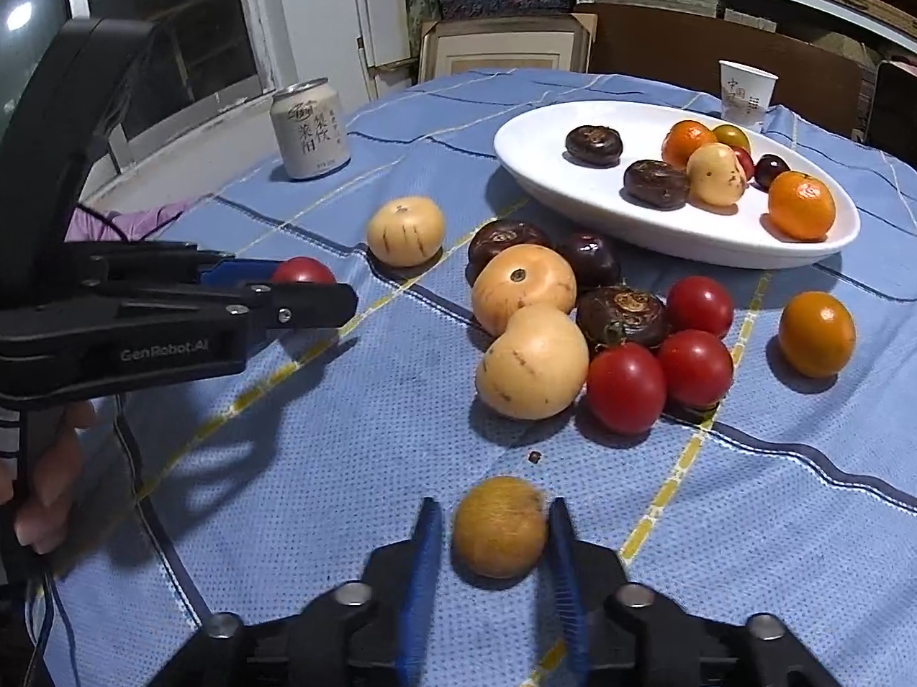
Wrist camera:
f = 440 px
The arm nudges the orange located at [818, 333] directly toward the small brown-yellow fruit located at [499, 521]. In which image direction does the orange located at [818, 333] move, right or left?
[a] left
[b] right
a
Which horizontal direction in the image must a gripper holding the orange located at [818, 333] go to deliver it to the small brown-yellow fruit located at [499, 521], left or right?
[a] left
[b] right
a
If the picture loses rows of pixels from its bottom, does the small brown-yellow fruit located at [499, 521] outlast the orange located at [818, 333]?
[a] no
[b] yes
a
